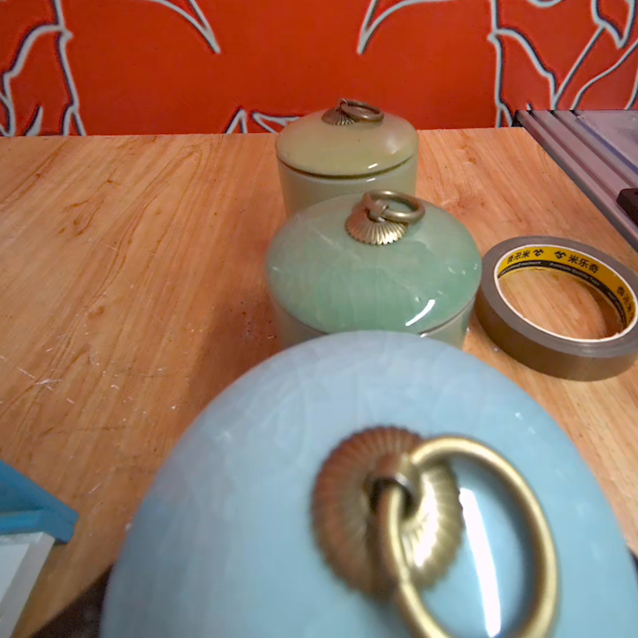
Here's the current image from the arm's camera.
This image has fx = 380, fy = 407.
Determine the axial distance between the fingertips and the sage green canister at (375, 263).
5.2 centimeters
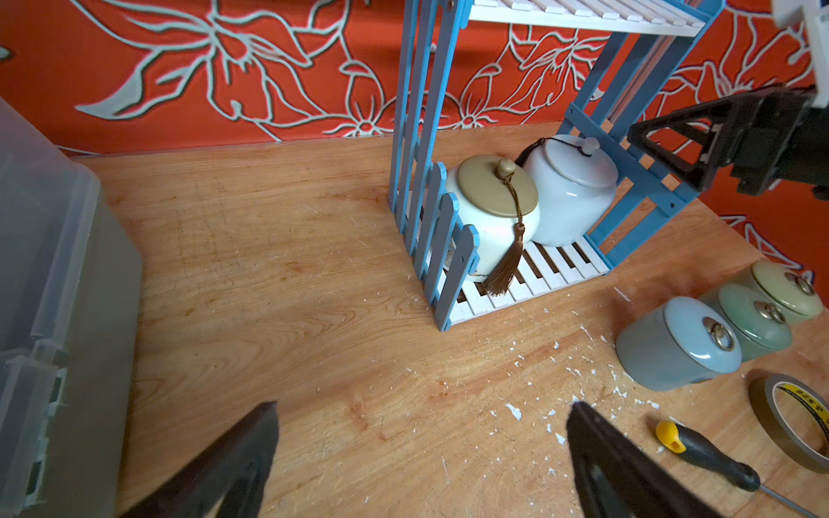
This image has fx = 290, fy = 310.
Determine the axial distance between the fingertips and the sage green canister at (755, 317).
19.8 centimeters
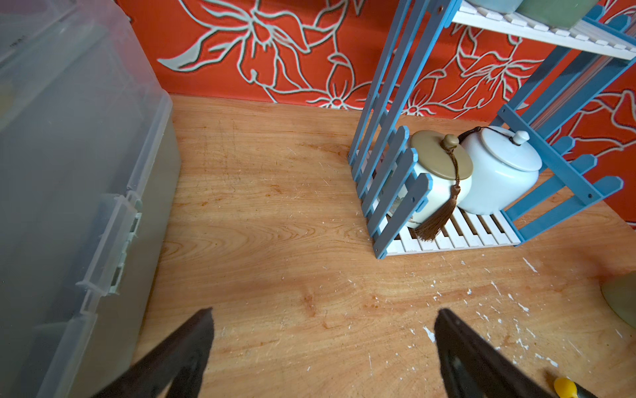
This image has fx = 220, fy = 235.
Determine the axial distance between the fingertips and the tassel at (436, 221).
20.9 centimeters
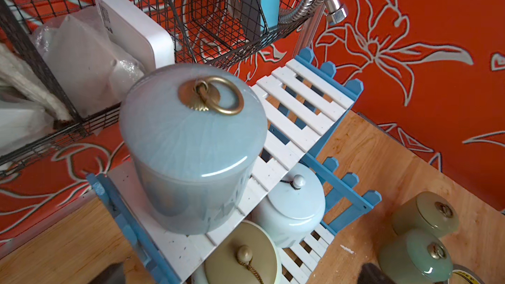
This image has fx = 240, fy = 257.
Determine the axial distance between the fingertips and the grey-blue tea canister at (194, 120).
4.3 centimeters
